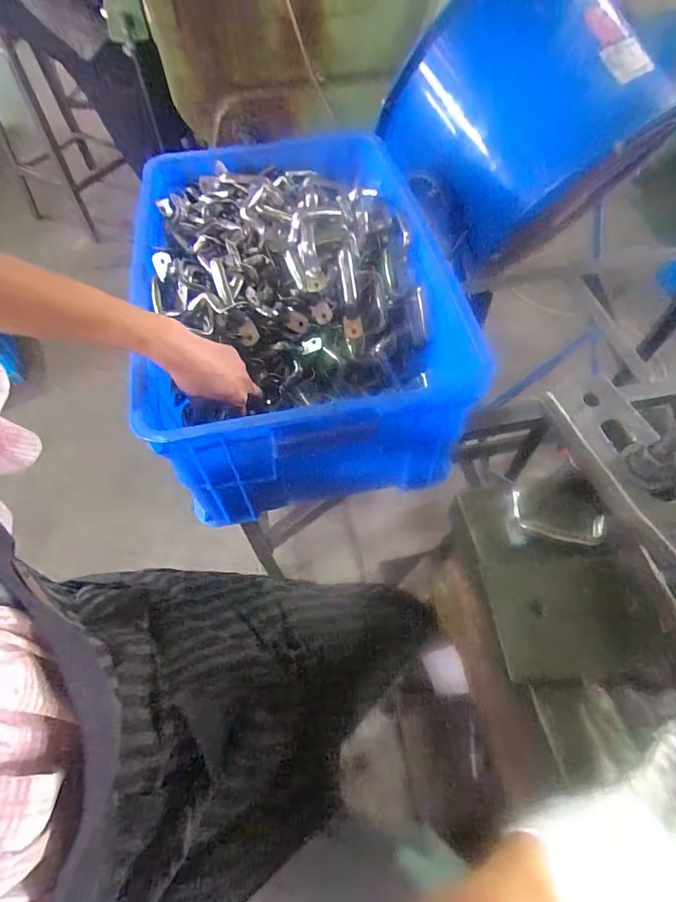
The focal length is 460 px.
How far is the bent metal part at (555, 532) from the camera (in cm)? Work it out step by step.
Endpoints: (512, 510), (605, 535)
Physical size ≈ 7.9 cm
Size in the image = √((605 − 512)² + (535 − 510)²) = 96 px
Distance = focal length × physical size ÷ size in the image = 460 × 7.9 ÷ 96 = 37.9 cm
